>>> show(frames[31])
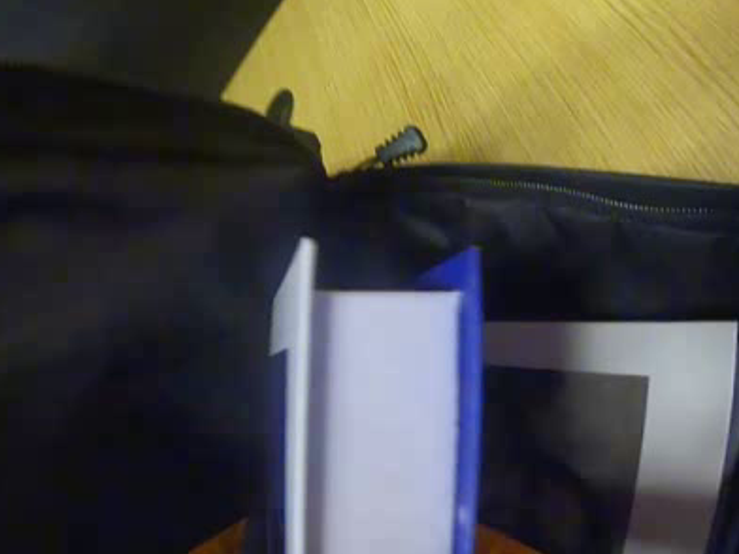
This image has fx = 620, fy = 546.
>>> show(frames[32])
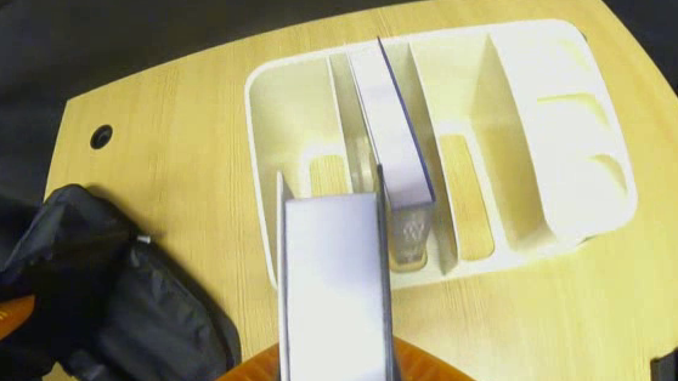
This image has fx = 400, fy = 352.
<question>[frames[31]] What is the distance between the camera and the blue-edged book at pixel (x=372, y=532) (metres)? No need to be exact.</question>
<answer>0.10 m.</answer>
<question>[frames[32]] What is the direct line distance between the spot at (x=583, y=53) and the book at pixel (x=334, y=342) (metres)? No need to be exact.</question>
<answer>0.38 m.</answer>
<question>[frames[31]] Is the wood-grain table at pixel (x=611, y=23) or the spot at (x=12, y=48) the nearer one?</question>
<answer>The wood-grain table at pixel (x=611, y=23).</answer>
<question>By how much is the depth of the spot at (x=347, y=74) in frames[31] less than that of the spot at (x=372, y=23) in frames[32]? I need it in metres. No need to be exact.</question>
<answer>0.16 m.</answer>
